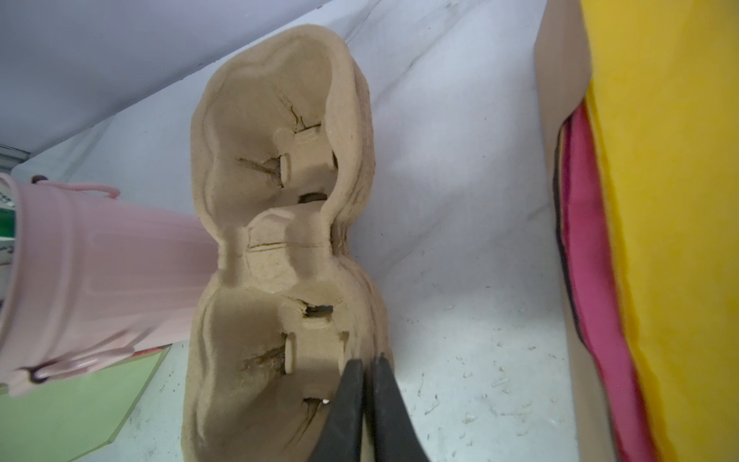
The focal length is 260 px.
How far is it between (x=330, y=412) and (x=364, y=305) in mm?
39

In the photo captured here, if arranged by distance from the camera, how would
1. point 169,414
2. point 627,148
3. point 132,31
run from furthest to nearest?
point 132,31 > point 169,414 > point 627,148

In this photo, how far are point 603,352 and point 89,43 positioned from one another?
1.528ft

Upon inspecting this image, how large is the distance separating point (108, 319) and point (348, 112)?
5.95 inches

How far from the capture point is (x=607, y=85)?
0.088 m

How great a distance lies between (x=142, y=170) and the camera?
284 mm

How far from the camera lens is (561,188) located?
0.341 feet

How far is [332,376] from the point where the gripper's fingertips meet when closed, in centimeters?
6.4

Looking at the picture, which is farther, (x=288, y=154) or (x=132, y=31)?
(x=132, y=31)

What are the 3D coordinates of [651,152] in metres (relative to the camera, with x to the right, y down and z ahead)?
(0.092, -0.021, 0.083)

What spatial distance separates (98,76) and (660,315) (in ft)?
1.676

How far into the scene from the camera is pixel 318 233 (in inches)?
4.73

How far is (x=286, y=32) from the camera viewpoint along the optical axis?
5.24 inches

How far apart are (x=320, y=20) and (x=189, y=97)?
0.160 m

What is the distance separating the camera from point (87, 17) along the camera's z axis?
24.6 cm

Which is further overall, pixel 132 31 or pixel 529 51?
pixel 132 31

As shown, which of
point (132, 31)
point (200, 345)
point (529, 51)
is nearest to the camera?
point (200, 345)

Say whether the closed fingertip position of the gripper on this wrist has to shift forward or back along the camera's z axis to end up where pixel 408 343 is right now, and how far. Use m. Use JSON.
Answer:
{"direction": "forward", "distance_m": 0.056}

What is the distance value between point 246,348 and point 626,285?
0.166 m

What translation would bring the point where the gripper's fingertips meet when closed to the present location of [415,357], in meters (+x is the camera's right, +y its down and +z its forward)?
(0.029, 0.021, 0.054)

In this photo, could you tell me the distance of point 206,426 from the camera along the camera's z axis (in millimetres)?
120

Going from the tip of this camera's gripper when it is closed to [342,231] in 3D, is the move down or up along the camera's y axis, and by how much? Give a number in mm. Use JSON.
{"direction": "up", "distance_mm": 47}

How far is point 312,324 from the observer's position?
15.2 centimetres

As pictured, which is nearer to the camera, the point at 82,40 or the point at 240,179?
the point at 240,179

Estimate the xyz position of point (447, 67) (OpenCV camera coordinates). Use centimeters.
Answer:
(5.2, -9.3, 16.6)

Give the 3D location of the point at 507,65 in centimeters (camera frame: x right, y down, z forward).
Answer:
(8.3, -8.7, 15.2)

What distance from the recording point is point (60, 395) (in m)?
0.171
